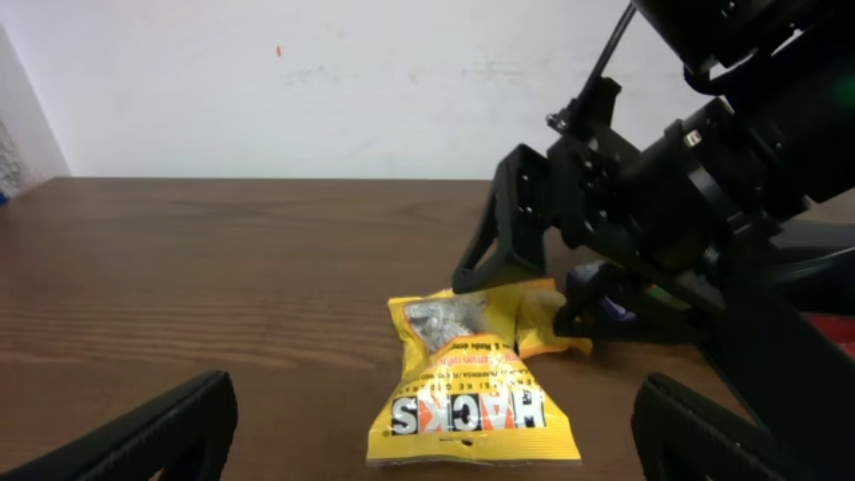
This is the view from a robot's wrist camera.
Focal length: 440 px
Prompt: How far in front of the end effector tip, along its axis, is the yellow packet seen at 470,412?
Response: 0.106 m

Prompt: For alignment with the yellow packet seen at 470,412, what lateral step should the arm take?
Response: 0.023 m right

